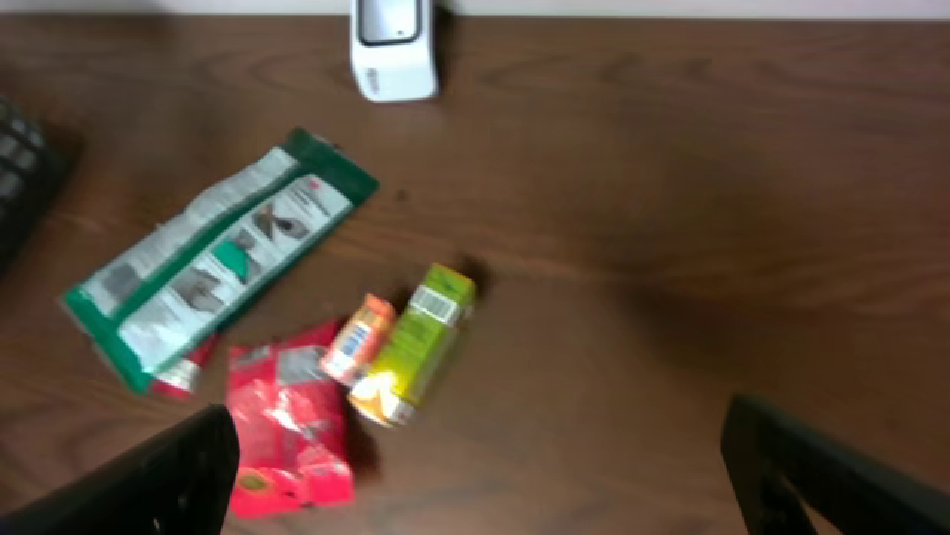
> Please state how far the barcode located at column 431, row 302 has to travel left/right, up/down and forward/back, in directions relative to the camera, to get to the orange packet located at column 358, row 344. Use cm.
left 5.8, down 3.3, back 0.2
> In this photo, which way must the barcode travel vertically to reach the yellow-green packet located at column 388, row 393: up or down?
down
